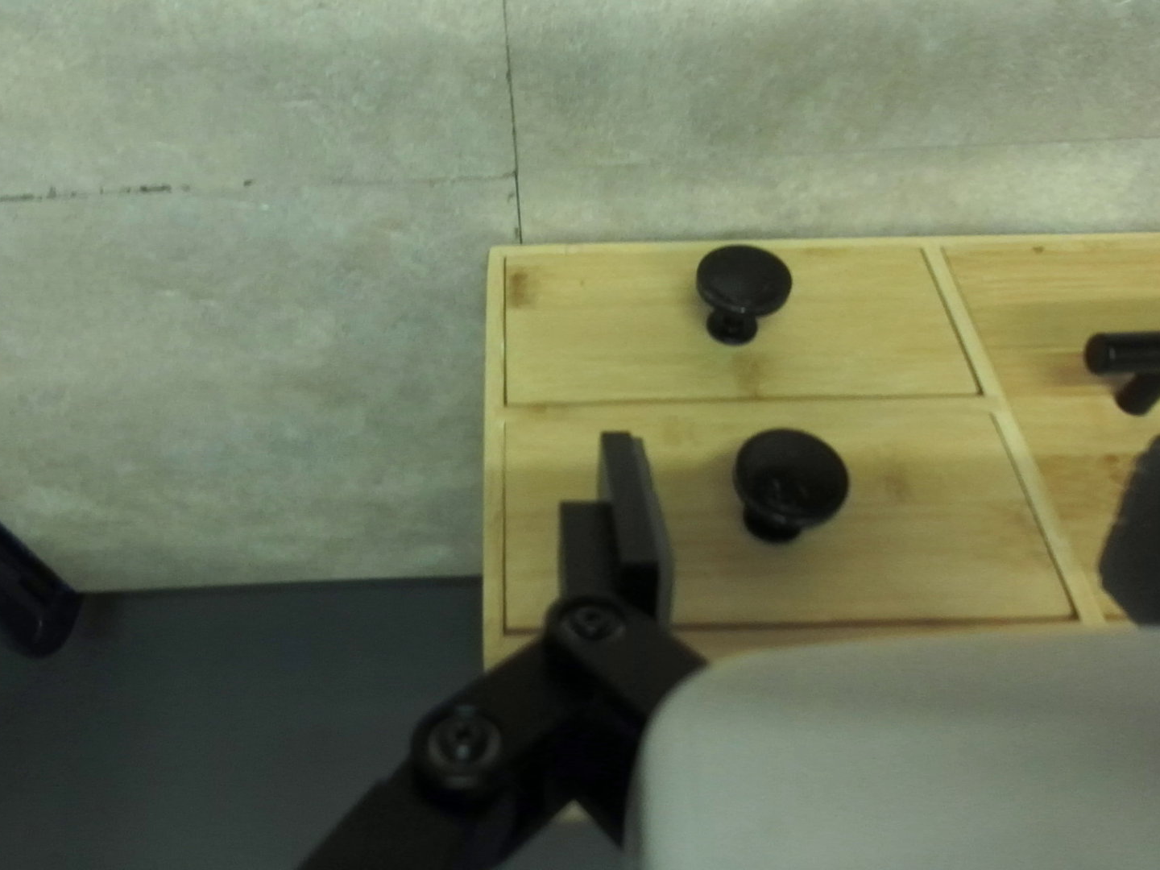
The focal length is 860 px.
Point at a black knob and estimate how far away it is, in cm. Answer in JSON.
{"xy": [742, 273], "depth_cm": 28.0}
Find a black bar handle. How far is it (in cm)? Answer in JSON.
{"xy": [1155, 358], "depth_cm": 25.6}
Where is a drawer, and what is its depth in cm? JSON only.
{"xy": [607, 342], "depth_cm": 29.4}
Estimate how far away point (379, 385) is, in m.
0.396
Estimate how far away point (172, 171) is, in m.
0.299
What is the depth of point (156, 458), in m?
0.442
